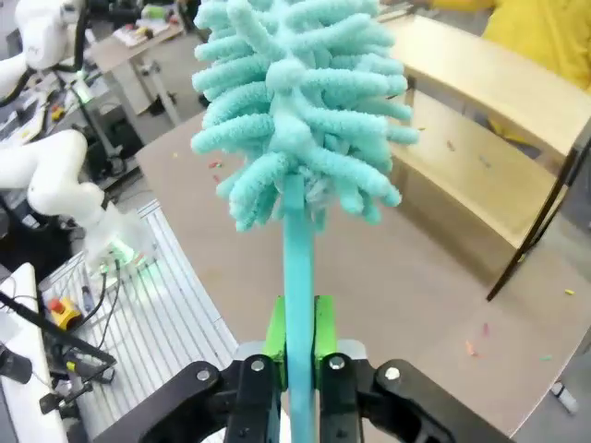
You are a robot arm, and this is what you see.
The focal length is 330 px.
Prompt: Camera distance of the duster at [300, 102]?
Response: 0.091 m

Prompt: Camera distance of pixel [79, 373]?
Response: 0.690 m

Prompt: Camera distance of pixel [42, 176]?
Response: 0.615 m

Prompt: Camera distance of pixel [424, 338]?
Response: 0.514 m

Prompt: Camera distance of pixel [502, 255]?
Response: 0.565 m

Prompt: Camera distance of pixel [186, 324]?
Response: 0.766 m

